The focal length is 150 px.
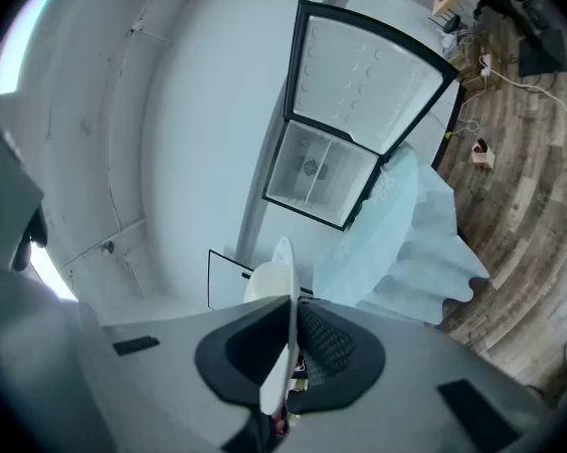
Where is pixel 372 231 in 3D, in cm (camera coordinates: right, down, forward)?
(31.5, 2.0, 48.8)

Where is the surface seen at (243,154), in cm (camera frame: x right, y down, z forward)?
(-31.8, -56.8, 110.9)

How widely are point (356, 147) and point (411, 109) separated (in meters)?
0.28

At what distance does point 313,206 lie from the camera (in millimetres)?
799

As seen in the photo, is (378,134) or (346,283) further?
(346,283)

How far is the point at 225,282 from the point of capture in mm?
1613

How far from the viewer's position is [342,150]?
0.71m

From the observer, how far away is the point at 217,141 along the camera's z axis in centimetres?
110.8

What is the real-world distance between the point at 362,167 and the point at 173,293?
3660mm

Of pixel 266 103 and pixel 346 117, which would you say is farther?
pixel 266 103

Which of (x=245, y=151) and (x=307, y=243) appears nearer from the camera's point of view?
(x=245, y=151)

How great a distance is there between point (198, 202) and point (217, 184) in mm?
331

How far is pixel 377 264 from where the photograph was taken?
39.1cm

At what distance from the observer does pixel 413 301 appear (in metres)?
0.36

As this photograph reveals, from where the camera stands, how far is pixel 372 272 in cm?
40.1

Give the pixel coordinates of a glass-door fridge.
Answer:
(357, 127)

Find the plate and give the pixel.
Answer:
[275, 385]

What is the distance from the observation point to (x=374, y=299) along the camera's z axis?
37.6 cm

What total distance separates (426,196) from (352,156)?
0.51m
